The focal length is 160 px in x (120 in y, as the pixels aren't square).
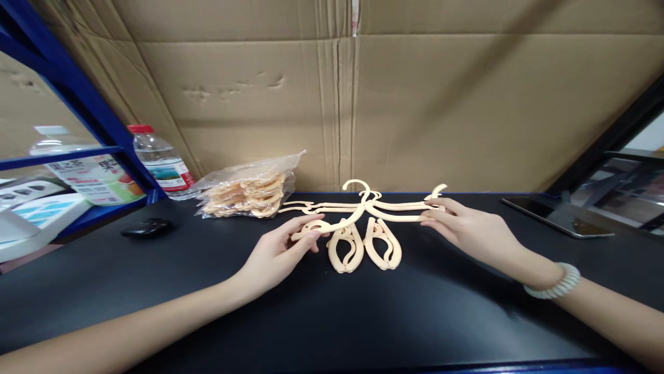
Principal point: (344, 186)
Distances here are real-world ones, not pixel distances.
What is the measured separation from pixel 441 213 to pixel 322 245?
20.0 cm

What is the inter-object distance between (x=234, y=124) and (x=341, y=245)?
442 millimetres

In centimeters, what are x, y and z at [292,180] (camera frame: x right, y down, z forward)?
(-14.0, -2.3, 44.5)

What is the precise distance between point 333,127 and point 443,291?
17.26 inches

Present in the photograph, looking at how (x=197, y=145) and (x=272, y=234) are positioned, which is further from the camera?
(x=197, y=145)

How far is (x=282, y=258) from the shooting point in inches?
7.56

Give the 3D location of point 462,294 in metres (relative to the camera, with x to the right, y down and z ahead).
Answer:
(0.152, 0.185, 0.212)

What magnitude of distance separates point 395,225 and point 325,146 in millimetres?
298

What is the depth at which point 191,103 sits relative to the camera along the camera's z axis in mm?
368

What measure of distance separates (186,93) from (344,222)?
497 mm

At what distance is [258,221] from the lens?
349mm

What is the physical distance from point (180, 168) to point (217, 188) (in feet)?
0.553

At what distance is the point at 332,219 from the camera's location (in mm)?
372

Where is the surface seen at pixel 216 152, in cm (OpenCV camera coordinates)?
(-33.9, -12.0, 43.8)

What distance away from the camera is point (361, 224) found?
1.076ft

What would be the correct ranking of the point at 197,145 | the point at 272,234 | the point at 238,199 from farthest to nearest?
the point at 197,145
the point at 238,199
the point at 272,234

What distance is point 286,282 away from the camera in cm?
22.1

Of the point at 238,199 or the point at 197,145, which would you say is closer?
the point at 238,199

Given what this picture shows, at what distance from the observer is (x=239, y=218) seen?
358mm

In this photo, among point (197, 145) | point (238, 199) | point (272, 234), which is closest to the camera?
point (272, 234)

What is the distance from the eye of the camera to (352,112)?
1.191 feet

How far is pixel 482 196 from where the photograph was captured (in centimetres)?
47.9

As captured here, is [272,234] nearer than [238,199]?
Yes
